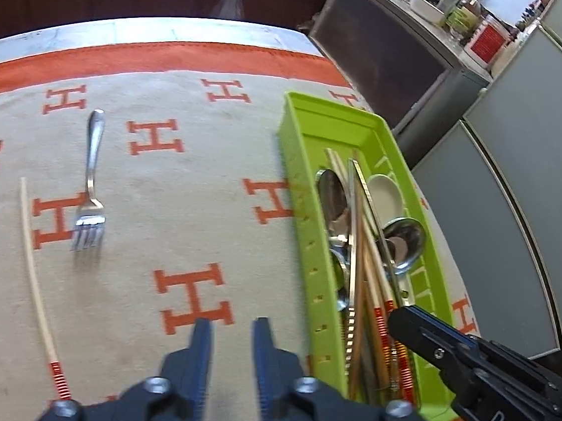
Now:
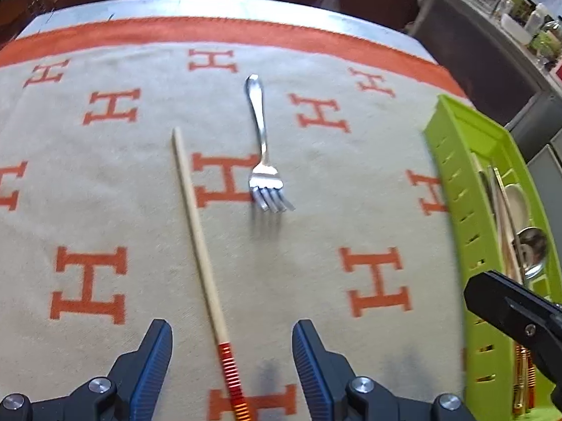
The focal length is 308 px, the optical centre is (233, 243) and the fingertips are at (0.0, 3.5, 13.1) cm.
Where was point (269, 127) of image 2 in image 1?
[101, 161]
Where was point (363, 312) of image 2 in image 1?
[177, 330]
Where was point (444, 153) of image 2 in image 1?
[289, 155]
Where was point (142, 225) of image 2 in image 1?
out of view
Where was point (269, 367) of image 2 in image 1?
[92, 381]
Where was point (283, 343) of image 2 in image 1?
[103, 360]
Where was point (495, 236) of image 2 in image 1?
[330, 239]
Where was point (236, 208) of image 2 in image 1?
[64, 246]
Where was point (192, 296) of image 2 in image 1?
[31, 325]
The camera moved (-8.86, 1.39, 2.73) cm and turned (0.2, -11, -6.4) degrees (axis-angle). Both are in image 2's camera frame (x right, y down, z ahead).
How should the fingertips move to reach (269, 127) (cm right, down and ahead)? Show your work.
Match in image 1: (101, 161)
Lens distortion: too large to triangulate
Estimated depth ≈ 23.9 cm
Right of the camera ≈ 3.0 cm
Down from the camera ≈ -9.6 cm
From the fingertips = (right, down, depth) − fingertips = (3.0, -9.6, 23.9) − (0.0, 3.5, 13.1) = (3.0, -13.1, 10.8) cm
If I closed now, would that point be between the fingertips? no
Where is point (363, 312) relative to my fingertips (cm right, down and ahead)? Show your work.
Match in image 1: (177, 330)
Lens distortion: too large to triangulate
Estimated depth ≈ 18.1 cm
Right of the camera ≈ 8.3 cm
Down from the camera ≈ 4.4 cm
From the fingertips = (right, down, depth) − fingertips = (8.3, 4.4, 18.1) − (0.0, 3.5, 13.1) = (8.3, 0.9, 5.0) cm
If I closed now, would that point be between the fingertips? no
